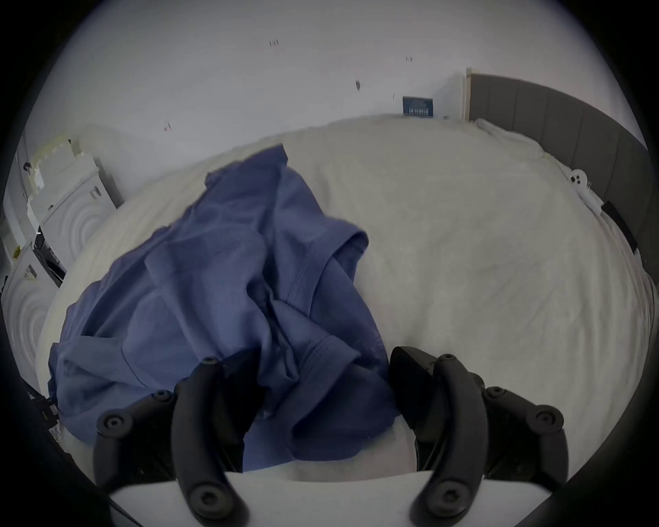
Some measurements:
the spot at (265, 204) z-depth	19.1 centimeters
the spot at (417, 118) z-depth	61.7 centimeters
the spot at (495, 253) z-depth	12.6 centimeters
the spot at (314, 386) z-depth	8.4 centimeters
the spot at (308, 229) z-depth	14.9 centimeters
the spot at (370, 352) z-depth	10.0 centimeters
